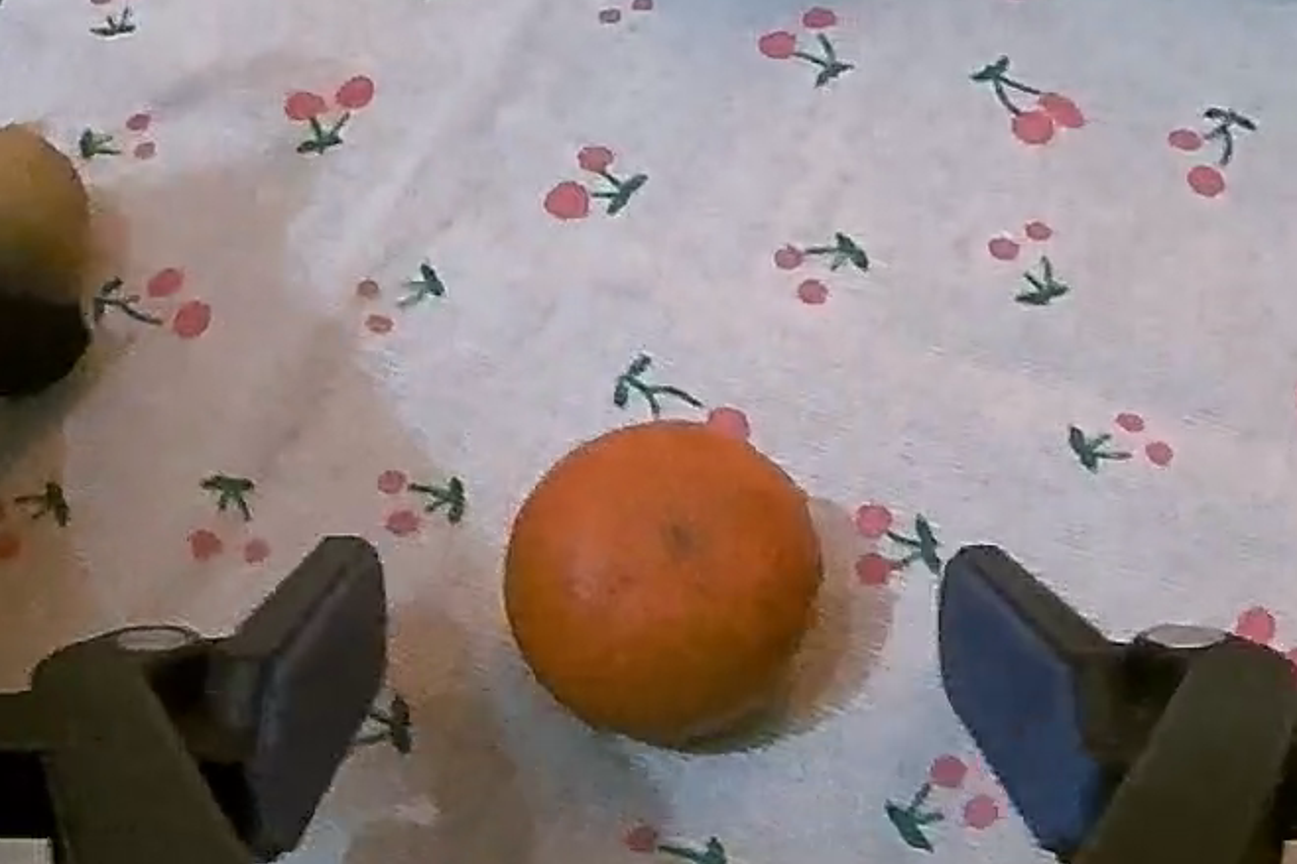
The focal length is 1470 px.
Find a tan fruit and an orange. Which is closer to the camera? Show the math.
Tan fruit: pixel (10, 199), depth ≈ 19.0 cm
Orange: pixel (662, 583), depth ≈ 13.3 cm
Comparison: 13.3 < 19.0
Answer: orange
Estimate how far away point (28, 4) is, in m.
0.238
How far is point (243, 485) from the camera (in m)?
0.184
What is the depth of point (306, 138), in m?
0.220
